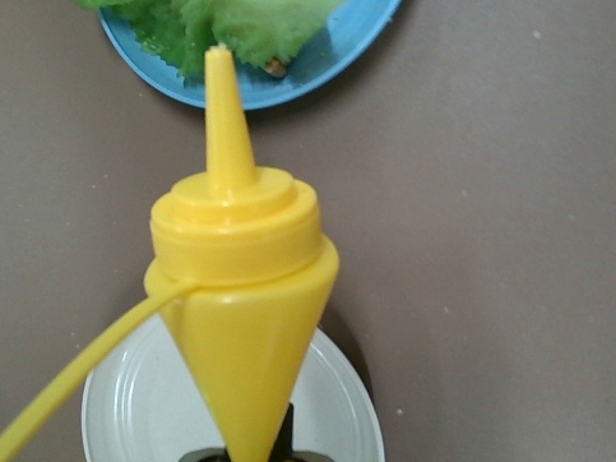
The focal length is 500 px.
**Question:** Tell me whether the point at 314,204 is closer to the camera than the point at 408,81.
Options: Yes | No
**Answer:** Yes

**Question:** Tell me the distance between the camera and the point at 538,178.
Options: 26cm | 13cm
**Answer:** 26cm

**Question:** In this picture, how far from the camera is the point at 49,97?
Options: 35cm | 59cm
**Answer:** 35cm

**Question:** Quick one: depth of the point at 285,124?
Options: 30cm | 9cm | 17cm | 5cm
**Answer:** 30cm

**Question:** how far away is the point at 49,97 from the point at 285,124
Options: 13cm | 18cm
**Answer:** 18cm

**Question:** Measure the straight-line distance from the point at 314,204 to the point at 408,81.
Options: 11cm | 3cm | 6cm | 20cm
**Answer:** 20cm

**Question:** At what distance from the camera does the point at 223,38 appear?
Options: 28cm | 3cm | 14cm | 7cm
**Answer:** 28cm

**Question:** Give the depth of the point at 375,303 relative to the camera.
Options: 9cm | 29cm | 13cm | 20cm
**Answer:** 29cm

